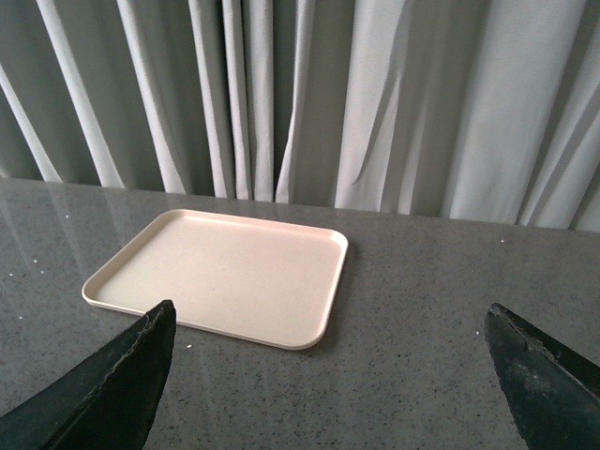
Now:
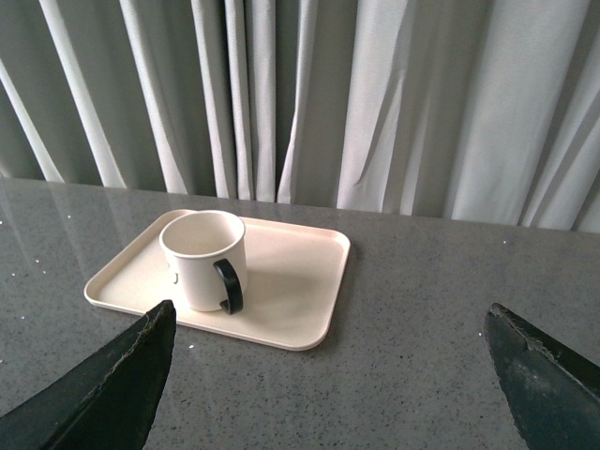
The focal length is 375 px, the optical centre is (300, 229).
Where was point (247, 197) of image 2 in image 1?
[245, 196]
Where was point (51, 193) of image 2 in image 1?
[49, 193]
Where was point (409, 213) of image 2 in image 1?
[407, 212]
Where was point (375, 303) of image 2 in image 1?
[373, 302]
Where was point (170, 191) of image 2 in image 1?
[168, 191]
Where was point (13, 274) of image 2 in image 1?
[11, 274]
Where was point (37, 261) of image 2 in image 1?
[35, 261]
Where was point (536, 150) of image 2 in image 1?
[534, 149]
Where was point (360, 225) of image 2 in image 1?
[358, 224]
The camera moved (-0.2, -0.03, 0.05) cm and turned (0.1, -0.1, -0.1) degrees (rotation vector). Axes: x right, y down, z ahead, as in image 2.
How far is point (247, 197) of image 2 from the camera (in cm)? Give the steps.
Match in image 1: (245, 196)
Lens distortion: small
Corrected for the turn = (245, 196) rotated by (-0.1, 0.1, 0.1) degrees = (246, 197)
Disparity in x = 246 − 247 = -1 px, too small to triangulate
Estimated depth ≈ 67.4 cm
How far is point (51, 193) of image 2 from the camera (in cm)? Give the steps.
Match in image 1: (49, 193)
Lens distortion: small
Corrected for the turn = (49, 193) rotated by (-0.1, 0.1, 0.1) degrees = (50, 193)
Disparity in x = 50 − 51 = -1 px, too small to triangulate
Estimated depth ≈ 69.9 cm
